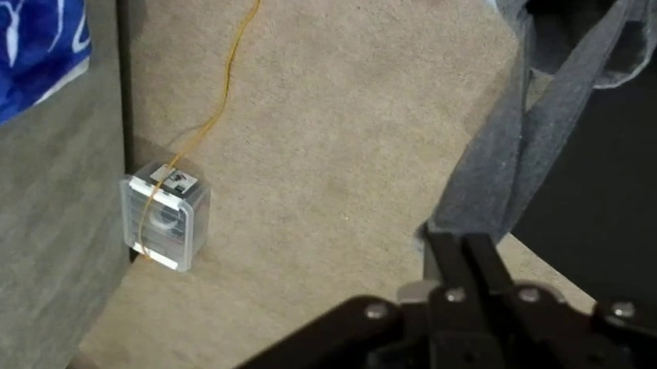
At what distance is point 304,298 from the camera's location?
6.296 feet

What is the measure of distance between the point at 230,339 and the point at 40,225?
1.104 m

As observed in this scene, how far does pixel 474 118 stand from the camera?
1.288m

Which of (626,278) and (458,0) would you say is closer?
(626,278)

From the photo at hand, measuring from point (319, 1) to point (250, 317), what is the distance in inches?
49.08

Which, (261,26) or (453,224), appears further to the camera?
(261,26)

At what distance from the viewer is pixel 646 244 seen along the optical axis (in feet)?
2.464

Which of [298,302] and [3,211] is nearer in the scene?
[3,211]

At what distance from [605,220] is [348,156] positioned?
0.815m

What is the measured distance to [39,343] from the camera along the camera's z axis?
1510 millimetres

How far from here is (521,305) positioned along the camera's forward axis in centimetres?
12.0

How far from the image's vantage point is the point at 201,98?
1.594 m

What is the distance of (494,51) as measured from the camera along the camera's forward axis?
118.4 cm

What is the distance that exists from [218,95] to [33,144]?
48.9 centimetres

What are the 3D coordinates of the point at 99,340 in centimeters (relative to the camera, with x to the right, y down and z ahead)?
(-108.9, 74.9, 276.1)

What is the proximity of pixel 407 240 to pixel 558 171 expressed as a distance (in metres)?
0.848

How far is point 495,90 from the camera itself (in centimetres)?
122.9

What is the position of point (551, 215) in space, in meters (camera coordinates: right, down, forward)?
(0.313, 0.044, 0.787)

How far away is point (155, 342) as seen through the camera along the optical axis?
100.20 inches

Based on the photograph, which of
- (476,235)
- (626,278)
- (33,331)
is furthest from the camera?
(33,331)

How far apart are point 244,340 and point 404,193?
107.4 centimetres

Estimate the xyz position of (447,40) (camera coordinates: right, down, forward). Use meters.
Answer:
(0.251, -0.302, 1.213)

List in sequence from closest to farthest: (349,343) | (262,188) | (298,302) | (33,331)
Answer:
(349,343)
(33,331)
(262,188)
(298,302)
